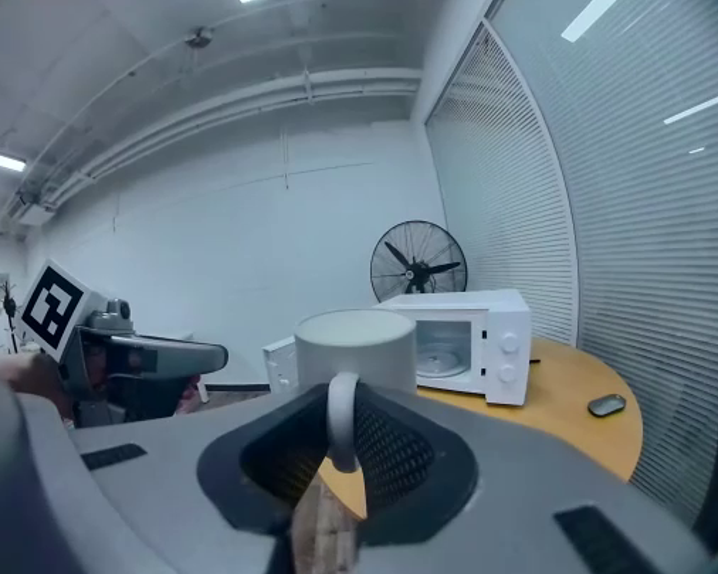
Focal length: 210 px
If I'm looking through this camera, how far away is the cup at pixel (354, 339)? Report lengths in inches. 4.6in
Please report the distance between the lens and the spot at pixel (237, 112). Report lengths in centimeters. 143.4cm
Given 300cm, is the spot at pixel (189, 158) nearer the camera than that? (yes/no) yes
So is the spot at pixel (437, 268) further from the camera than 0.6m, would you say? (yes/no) yes
